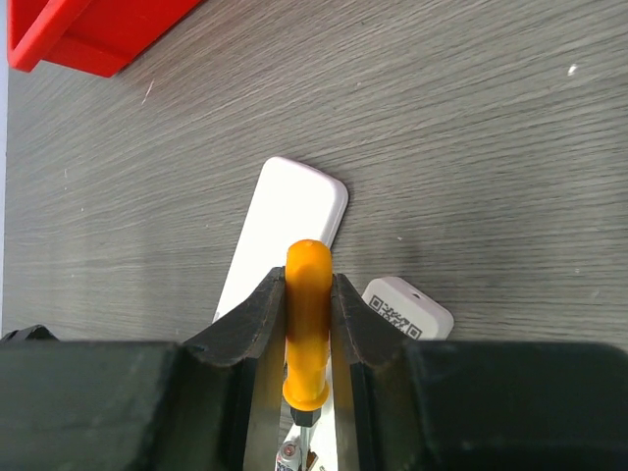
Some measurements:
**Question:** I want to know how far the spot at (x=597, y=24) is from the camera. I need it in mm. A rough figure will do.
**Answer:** 134 mm

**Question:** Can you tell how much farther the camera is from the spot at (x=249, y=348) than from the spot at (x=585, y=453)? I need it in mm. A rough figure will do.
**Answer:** 46 mm

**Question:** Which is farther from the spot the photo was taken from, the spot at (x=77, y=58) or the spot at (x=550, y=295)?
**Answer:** The spot at (x=77, y=58)

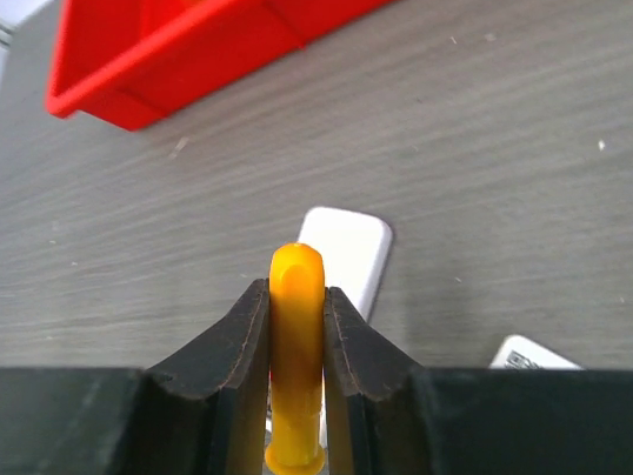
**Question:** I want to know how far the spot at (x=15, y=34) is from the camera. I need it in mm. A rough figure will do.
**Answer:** 680 mm

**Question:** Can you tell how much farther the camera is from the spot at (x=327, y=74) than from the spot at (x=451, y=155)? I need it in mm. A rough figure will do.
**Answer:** 64 mm

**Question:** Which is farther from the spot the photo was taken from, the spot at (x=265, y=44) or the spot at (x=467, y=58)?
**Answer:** The spot at (x=265, y=44)

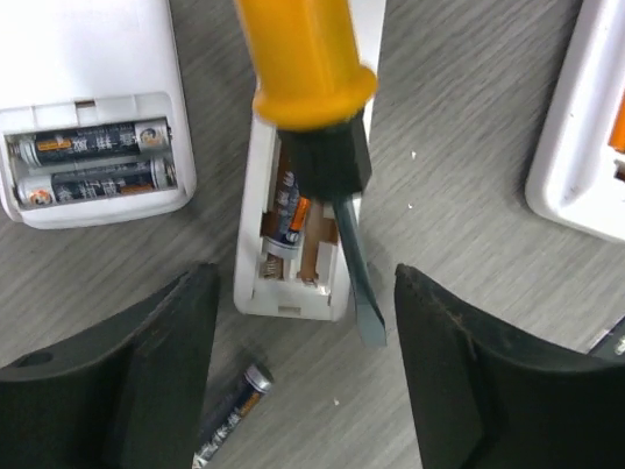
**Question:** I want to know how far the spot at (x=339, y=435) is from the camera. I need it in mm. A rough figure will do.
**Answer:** 167 mm

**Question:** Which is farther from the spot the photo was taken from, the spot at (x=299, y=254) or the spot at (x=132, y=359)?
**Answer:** The spot at (x=299, y=254)

